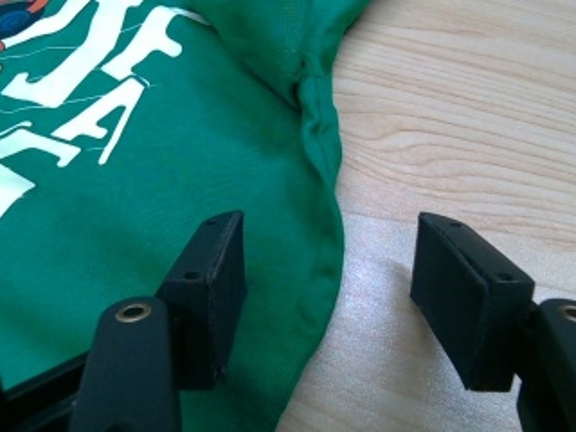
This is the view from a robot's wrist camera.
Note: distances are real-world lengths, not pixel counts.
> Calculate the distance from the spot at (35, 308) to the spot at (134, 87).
3.6 inches
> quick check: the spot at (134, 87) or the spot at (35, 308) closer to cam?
The spot at (35, 308)
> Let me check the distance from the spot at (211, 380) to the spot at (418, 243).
2.2 inches
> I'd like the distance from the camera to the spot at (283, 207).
4.2 inches
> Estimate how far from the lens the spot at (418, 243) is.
3.6 inches
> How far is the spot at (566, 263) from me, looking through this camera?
4.3 inches
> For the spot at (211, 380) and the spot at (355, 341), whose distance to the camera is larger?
The spot at (355, 341)
